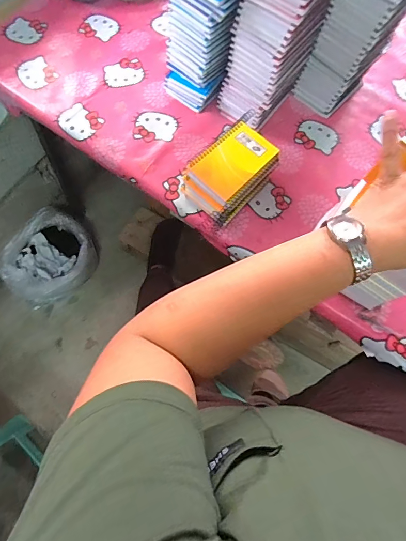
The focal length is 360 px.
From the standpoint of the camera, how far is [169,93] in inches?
26.34

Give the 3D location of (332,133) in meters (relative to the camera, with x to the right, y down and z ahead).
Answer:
(0.249, -0.266, 0.690)

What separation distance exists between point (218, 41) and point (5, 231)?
2.905ft

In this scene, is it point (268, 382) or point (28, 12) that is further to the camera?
point (268, 382)

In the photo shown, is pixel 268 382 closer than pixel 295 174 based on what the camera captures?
No

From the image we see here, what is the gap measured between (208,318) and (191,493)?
0.135 meters

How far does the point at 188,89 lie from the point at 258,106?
0.457 feet

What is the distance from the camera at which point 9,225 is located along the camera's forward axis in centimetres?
108.9

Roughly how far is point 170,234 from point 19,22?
0.685 meters

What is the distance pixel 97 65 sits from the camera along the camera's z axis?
0.676 metres

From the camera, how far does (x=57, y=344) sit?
125.1 cm

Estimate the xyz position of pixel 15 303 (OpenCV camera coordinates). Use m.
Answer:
(-0.637, 0.110, 1.186)

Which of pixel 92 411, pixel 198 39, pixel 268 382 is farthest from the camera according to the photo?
pixel 268 382

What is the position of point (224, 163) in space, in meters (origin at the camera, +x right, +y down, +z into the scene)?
(0.033, -0.165, 0.543)

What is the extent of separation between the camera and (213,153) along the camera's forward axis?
1.786ft

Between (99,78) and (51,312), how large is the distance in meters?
0.837

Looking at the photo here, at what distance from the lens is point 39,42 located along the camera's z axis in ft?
2.224

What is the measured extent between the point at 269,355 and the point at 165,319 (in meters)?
0.928

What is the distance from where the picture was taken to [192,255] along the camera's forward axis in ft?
3.937

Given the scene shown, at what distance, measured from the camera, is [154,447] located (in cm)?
19.9

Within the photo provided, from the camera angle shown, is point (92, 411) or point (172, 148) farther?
point (172, 148)

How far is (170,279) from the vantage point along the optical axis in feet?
3.508

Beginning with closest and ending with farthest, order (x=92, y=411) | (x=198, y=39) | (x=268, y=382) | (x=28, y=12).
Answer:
(x=92, y=411) < (x=198, y=39) < (x=28, y=12) < (x=268, y=382)
